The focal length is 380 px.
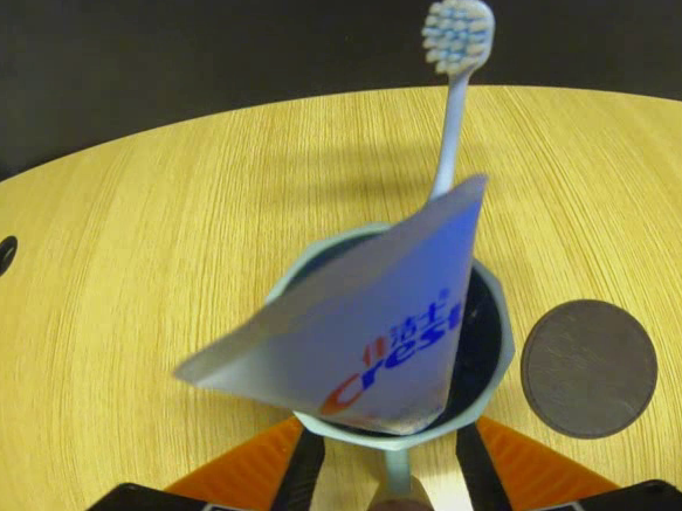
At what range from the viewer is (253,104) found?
1.078 ft

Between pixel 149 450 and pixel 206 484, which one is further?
pixel 149 450

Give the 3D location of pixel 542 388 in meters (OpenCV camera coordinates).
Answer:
(0.114, 0.088, 0.180)

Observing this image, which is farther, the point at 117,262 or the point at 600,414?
the point at 117,262

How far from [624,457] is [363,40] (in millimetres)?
395

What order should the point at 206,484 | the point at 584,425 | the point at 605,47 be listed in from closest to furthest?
1. the point at 206,484
2. the point at 584,425
3. the point at 605,47

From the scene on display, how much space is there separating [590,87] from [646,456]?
0.39m

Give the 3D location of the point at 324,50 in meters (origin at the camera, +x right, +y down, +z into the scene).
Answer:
(-0.019, -0.196, 0.274)

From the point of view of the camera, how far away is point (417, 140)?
28.2 centimetres

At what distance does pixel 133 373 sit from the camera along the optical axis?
221 millimetres

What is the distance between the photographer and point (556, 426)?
0.17m

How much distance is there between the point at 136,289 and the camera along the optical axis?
9.91 inches

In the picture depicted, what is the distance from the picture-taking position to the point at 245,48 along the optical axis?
265 millimetres

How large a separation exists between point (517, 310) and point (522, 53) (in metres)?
0.26

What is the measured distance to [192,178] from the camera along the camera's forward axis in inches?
11.64

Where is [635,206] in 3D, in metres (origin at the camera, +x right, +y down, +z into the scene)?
(0.229, -0.044, 0.224)

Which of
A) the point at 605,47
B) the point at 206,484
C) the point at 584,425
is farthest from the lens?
the point at 605,47

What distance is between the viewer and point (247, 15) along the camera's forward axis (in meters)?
0.23

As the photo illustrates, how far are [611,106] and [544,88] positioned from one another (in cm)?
7.6

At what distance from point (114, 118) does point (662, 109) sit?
0.60 m

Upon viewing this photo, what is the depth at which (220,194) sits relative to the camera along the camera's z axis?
0.28 m

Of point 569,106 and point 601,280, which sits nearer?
point 601,280

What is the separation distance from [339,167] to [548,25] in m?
0.24
